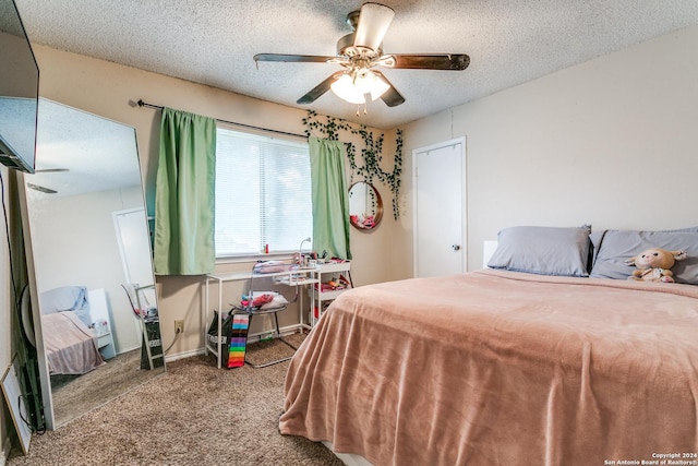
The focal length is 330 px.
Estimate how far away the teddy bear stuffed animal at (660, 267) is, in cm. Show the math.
Edges: (629, 278), (686, 254)
True size: about 35.1 cm
Size in pixels = sqrt((686 - 629)^2 + (278 - 254)^2) = 62 px
Distance from the camera = focal length * true size / size in pixels = 330 * 35.1 / 62 = 186.8 cm
